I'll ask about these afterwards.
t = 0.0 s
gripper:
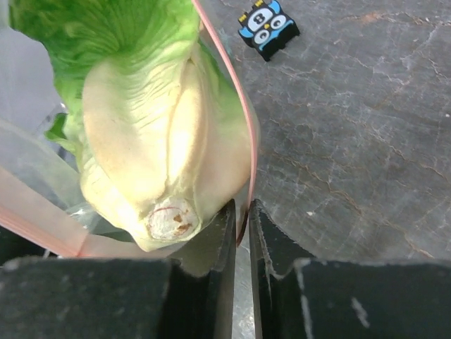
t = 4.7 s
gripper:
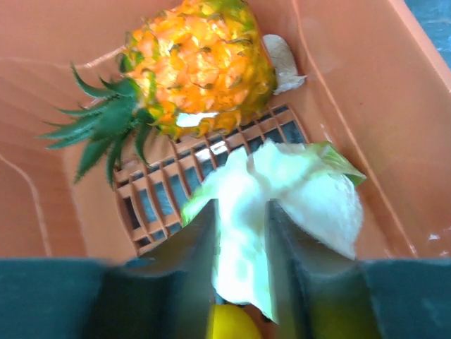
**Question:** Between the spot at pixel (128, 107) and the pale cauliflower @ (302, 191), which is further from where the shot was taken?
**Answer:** The spot at pixel (128, 107)

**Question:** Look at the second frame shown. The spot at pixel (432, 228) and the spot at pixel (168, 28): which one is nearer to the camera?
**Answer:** The spot at pixel (432, 228)

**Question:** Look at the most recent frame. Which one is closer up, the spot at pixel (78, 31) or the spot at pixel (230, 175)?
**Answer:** The spot at pixel (230, 175)

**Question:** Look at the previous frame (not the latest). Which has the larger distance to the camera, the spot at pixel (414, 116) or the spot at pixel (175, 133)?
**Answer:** The spot at pixel (414, 116)

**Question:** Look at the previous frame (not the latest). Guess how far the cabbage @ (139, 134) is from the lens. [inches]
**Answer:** 4.6 in

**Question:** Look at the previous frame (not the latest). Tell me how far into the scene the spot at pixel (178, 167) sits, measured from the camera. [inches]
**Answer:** 4.3 in

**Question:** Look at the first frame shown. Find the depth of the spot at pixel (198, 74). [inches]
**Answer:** 4.8 in

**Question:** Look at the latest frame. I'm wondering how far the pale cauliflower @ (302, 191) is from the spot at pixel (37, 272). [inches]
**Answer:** 4.9 in

